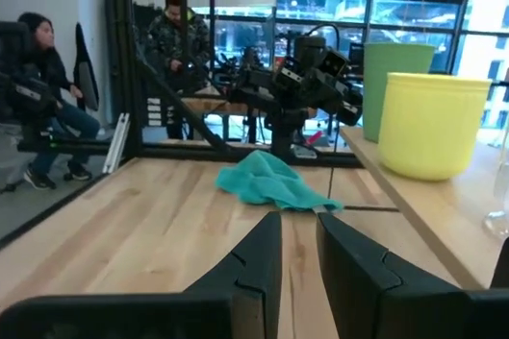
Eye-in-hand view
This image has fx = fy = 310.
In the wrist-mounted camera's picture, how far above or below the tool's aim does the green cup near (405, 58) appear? Roughly 5.3 cm up.
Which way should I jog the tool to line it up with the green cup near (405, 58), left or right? The green cup near (405, 58)? right.
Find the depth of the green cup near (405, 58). About 36.3 cm from the camera.
